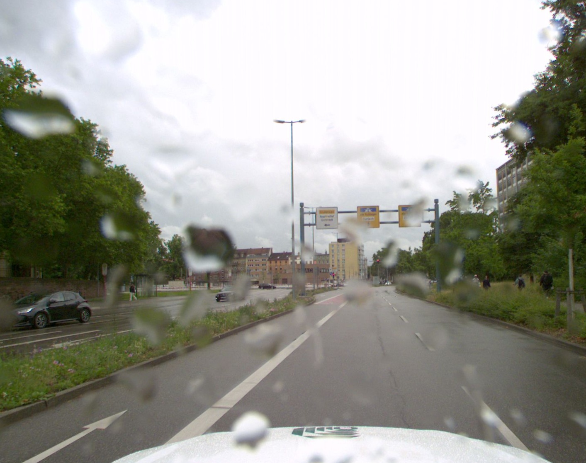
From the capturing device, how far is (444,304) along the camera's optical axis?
23.6 m

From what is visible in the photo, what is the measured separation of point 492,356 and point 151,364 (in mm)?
6287

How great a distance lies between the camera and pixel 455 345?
876 cm

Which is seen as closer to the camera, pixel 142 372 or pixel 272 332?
pixel 142 372

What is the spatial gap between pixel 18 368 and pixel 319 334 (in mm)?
6956

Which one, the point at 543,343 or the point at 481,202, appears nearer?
the point at 543,343

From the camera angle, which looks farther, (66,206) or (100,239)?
(100,239)

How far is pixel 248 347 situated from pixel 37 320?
37.6ft

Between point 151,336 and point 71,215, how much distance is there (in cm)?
2906

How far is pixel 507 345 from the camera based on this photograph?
28.4 ft

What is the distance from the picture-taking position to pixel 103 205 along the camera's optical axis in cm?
3117

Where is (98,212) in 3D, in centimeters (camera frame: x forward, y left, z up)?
(3288, 1508, 130)

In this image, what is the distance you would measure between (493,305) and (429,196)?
1803cm

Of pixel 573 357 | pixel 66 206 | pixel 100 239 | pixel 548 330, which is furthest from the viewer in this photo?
pixel 100 239

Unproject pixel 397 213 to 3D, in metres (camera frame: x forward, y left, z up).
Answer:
(31.38, -8.34, 1.31)

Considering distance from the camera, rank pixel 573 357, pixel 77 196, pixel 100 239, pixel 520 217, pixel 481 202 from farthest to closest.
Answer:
pixel 481 202
pixel 100 239
pixel 77 196
pixel 520 217
pixel 573 357

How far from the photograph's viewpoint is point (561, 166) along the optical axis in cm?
1041

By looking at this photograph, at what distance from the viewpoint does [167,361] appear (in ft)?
23.7

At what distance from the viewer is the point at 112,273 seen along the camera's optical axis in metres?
63.4

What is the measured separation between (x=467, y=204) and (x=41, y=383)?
61.3 metres

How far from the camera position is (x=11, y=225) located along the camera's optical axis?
31146 millimetres

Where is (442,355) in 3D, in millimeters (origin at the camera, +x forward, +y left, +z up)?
(7585, -2978, -2421)

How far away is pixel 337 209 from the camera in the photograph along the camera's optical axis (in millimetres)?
32285
